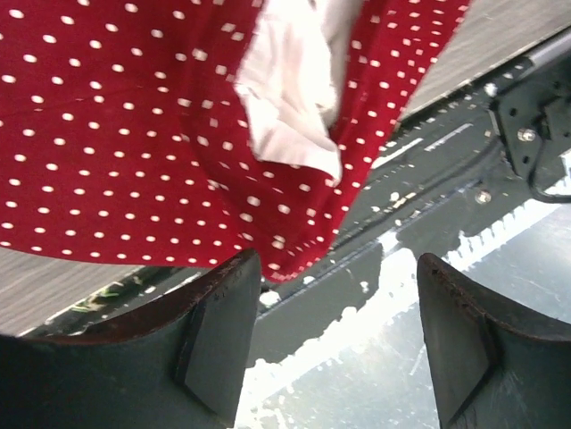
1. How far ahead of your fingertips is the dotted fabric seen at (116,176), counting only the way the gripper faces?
About 0.070 m.
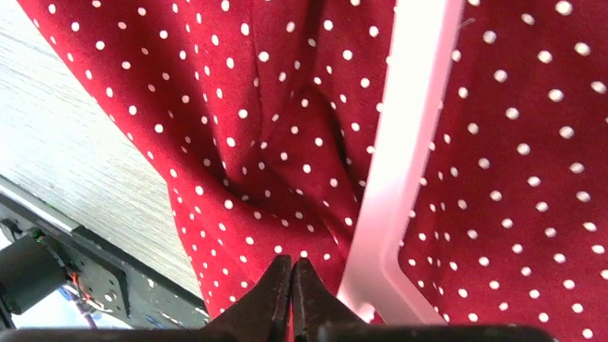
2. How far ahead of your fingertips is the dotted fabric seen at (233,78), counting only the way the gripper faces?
About 0.045 m.
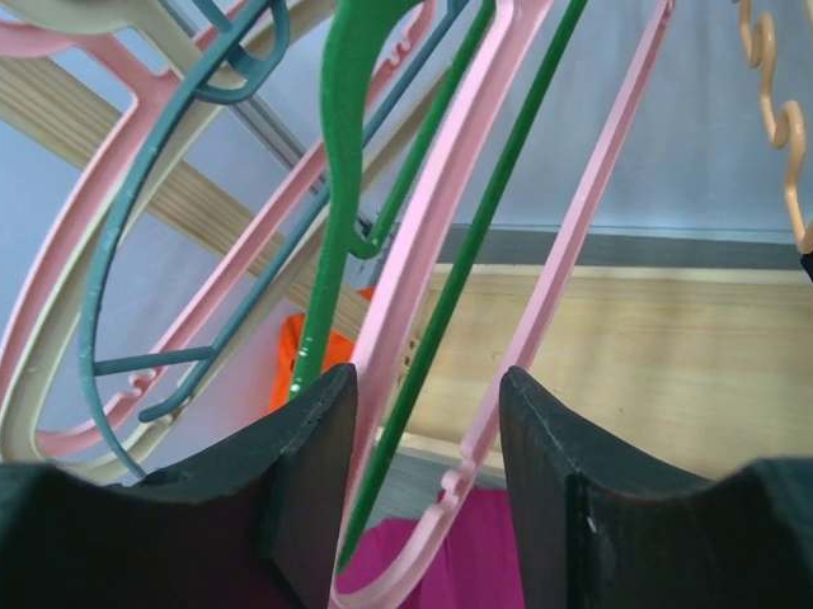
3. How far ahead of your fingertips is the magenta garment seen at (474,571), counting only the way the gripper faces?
About 0.064 m.
